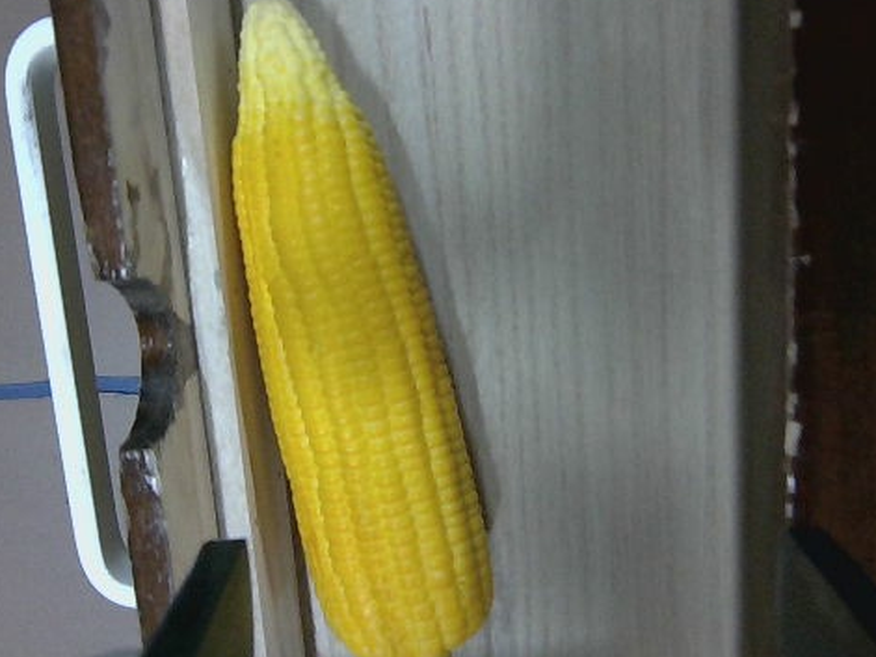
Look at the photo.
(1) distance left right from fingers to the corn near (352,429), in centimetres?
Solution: left by 3.0
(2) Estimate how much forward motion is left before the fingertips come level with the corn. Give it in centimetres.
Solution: 1.4
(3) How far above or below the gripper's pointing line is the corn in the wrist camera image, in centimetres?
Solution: up by 1.9
